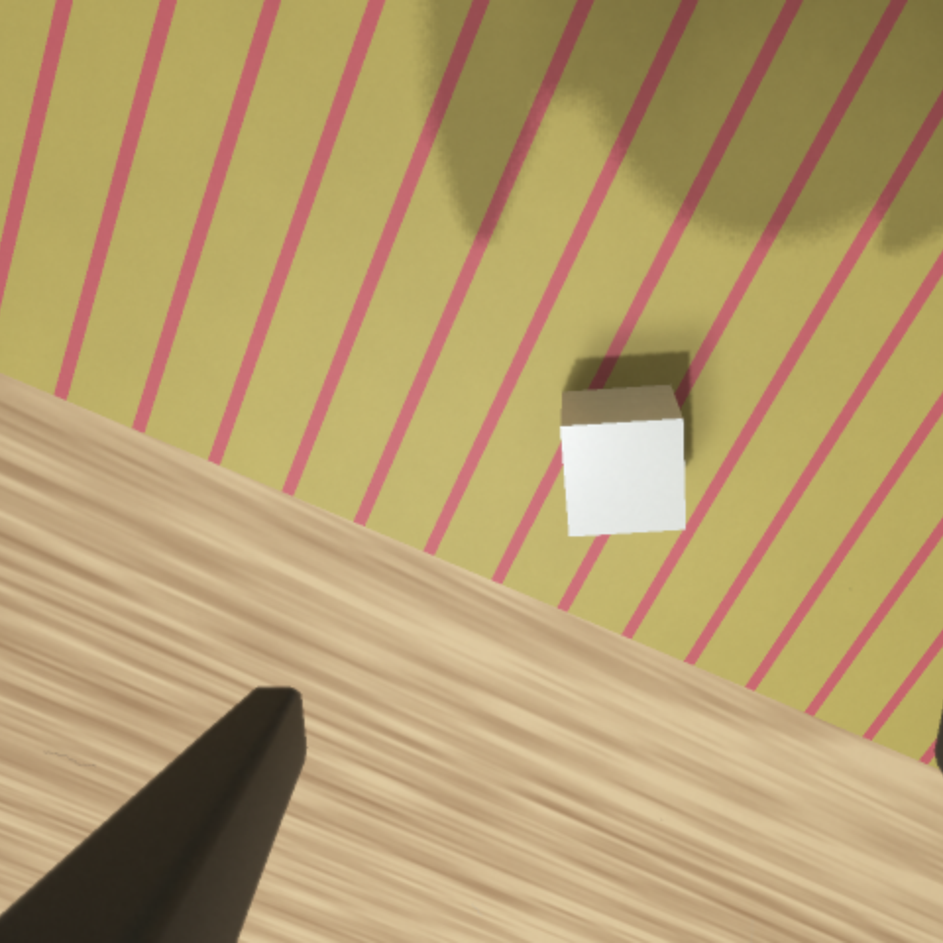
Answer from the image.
Distance from the jaw tips to the block along the approach axis?
A: 18.2 centimeters
B: 50.1 centimeters
C: 30.2 centimeters
D: 11.0 centimeters
D: 11.0 centimeters
What's the sideways correction so the jaws line up with the spot at pixel (888, 592)?
A: right by 9.4 centimeters
B: left by 9.4 centimeters
A: right by 9.4 centimeters
how much further does the gripper need to advance to be level with the spot at pixel (370, 802)
A: 30.7 centimeters
B: 14.7 centimeters
C: 7.0 centimeters
B: 14.7 centimeters
State the distance between the gripper fingertips and the spot at pixel (492, 431).
A: 22.7 centimeters
B: 14.4 centimeters
B: 14.4 centimeters
quick one: wrist camera frame, up or down for the fingers to point at the spot at pixel (370, 802)
A: up
B: down
B: down
Give the horizontal offset in the image from the fingertips to the spot at pixel (370, 802).
A: left by 7.4 centimeters
B: right by 7.4 centimeters
A: left by 7.4 centimeters
